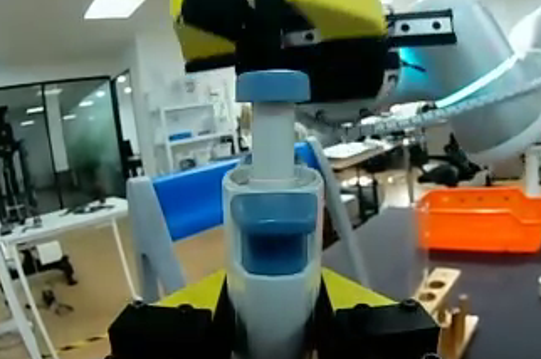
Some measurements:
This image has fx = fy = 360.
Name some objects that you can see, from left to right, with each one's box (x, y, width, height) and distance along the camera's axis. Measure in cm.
white table: [0, 198, 139, 101]; 145.6 cm
blue chair: [128, 138, 240, 164]; 35.1 cm

